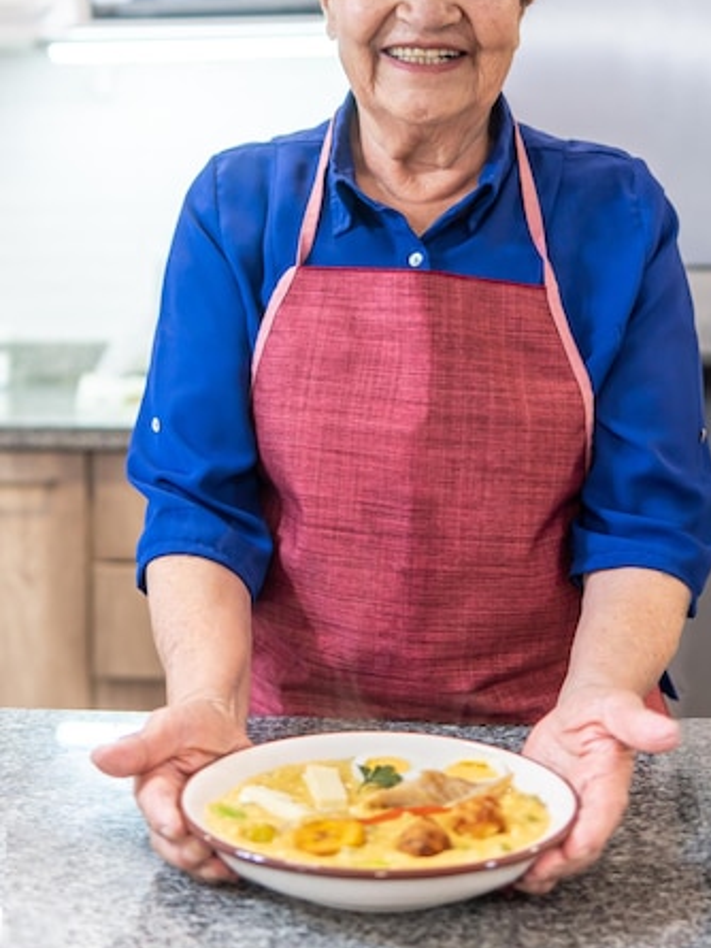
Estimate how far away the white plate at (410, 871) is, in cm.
82.0
